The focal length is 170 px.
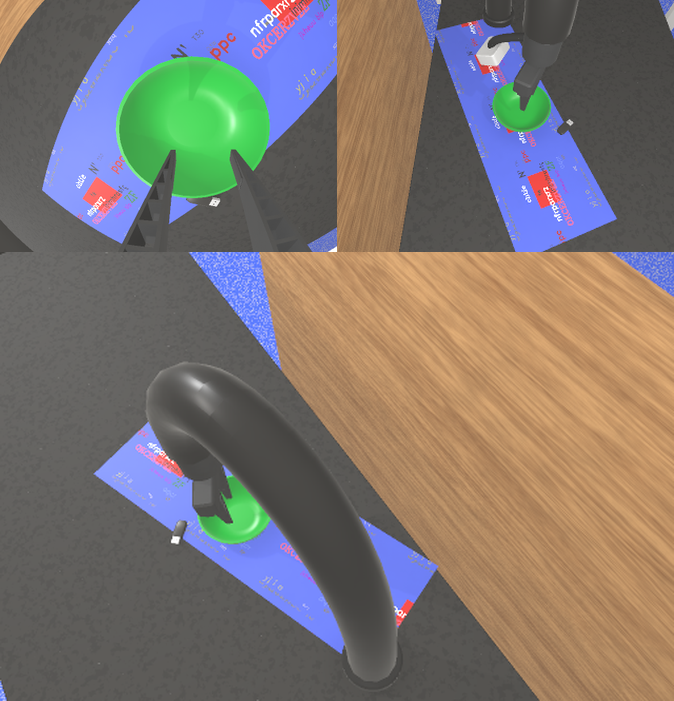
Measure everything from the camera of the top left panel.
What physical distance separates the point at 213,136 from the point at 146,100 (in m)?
0.07

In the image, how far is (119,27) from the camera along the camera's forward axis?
0.14 metres

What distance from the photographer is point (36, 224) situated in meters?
0.33

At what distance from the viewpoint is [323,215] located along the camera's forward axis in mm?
210

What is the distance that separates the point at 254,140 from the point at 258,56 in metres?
0.08

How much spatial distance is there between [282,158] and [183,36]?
0.18 metres

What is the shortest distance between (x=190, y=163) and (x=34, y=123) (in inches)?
8.73

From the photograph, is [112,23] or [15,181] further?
[15,181]

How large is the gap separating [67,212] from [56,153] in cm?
14.3

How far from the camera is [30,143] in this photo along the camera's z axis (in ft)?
0.69

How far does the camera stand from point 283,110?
6.00 inches

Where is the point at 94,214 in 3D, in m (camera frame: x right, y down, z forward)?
(-0.131, 0.148, 0.249)

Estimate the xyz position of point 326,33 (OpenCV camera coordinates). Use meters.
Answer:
(0.169, -0.106, 0.111)

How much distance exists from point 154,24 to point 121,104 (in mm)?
79

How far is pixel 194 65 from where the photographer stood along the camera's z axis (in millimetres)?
123

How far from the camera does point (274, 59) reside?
13.5cm

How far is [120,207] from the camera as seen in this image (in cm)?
23.2

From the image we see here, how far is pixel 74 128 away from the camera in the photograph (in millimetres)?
189

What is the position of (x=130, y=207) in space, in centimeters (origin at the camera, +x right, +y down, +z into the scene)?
(-5.7, 11.7, 22.8)
